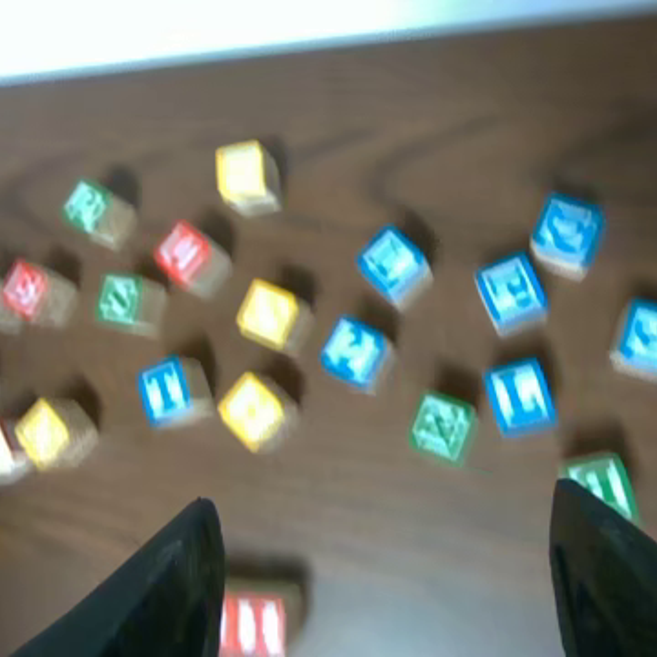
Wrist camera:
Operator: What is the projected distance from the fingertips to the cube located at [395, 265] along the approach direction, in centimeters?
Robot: 25.1 centimeters
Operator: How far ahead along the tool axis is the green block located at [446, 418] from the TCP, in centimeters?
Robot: 19.8 centimeters
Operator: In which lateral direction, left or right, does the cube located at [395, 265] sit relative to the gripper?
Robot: right
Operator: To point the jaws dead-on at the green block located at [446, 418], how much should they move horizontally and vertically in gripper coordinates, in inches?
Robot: 1.6 inches right and 4.2 inches down
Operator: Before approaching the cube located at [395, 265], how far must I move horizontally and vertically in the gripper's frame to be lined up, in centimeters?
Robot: 1.3 centimeters right and 3.9 centimeters down
